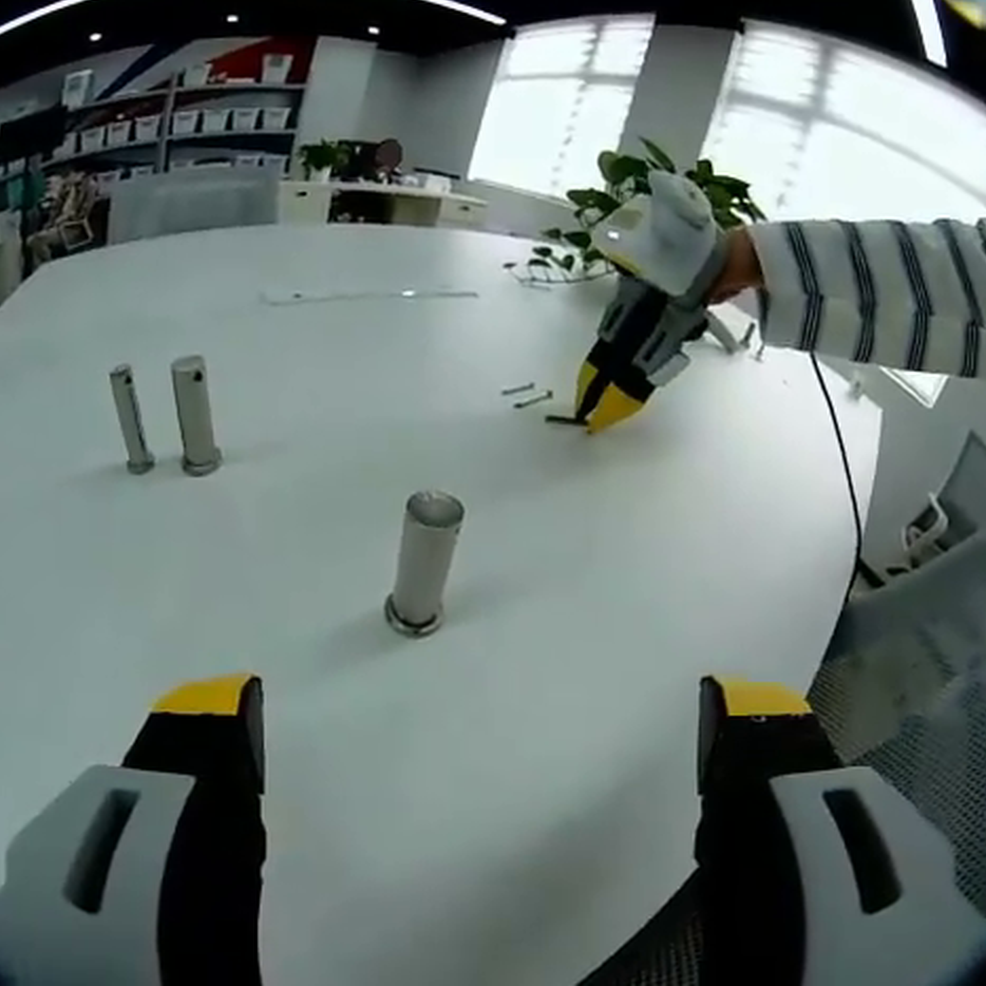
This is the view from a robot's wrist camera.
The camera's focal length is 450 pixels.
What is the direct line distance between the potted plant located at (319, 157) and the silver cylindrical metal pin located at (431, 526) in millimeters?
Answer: 3425
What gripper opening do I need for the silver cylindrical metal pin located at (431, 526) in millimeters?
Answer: 19
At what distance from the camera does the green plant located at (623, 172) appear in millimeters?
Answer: 674
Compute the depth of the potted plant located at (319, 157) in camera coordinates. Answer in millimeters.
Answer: 2381
